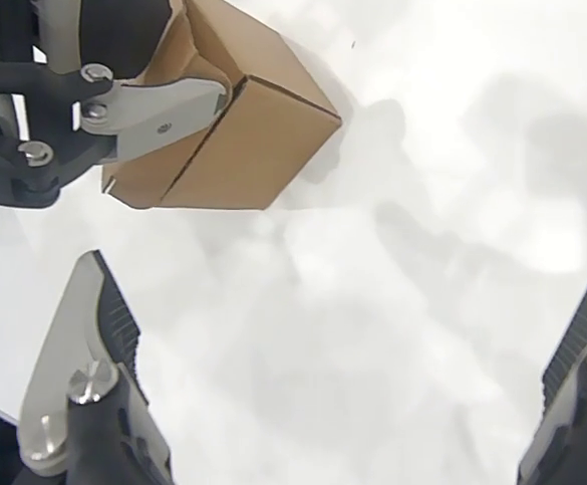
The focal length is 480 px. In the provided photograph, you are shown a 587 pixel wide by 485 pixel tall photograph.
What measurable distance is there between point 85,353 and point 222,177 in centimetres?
15.8

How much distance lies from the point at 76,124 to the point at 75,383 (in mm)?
97

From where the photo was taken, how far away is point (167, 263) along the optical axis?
1.169 feet

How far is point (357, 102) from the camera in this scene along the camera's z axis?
0.262m

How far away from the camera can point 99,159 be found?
159 millimetres

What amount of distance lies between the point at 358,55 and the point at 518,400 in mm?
194

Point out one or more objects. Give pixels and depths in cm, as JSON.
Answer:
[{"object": "carton", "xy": [271, 117], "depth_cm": 22.5}]

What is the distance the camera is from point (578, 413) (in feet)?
0.216

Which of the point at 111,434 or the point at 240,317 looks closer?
the point at 111,434

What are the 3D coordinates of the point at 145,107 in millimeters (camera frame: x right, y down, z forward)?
(-48, -46, 164)

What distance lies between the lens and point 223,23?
22.1 centimetres

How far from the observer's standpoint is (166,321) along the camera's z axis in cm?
35.9

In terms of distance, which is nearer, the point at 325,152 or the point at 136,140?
the point at 136,140

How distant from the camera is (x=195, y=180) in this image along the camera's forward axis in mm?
231

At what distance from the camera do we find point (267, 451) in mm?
306

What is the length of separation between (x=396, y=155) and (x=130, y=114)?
141 mm

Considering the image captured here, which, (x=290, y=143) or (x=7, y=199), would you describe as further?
(x=290, y=143)

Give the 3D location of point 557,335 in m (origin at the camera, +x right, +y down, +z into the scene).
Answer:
(0.119, 0.041, 0.206)
